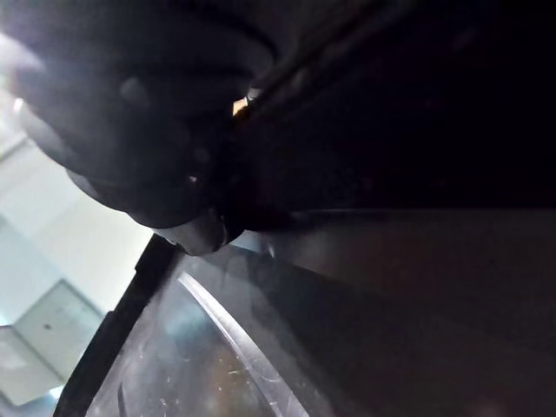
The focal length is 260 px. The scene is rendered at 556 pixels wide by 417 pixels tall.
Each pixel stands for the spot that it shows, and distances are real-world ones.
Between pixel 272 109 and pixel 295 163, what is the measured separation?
0.019 metres

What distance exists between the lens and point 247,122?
8.0 cm

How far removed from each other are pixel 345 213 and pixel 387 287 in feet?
0.105

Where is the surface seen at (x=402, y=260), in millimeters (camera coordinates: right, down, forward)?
(39, 12, 78)

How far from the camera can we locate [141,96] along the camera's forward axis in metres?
0.052

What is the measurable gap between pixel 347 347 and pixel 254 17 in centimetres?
8.9

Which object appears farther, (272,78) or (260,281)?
(260,281)

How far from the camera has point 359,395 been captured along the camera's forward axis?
0.071 m

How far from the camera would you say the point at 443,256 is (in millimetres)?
70

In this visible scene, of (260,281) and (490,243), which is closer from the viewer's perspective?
(490,243)

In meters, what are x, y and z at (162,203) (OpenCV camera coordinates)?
(-0.029, -0.004, 0.071)

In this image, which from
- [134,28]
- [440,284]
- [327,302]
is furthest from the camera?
[327,302]

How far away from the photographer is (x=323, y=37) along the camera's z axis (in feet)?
0.205

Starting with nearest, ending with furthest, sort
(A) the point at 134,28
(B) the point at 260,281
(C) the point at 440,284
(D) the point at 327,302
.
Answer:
(A) the point at 134,28 < (C) the point at 440,284 < (D) the point at 327,302 < (B) the point at 260,281

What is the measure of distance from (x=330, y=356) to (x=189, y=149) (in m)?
0.076

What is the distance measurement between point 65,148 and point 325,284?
8.6cm

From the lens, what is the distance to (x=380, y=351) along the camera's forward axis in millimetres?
70

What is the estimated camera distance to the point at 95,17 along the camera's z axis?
4.2 centimetres

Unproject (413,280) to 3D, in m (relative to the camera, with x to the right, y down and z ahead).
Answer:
(0.039, 0.017, 0.072)

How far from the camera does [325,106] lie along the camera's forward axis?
0.071 meters

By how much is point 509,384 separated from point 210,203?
3.34 inches

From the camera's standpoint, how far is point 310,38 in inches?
2.49
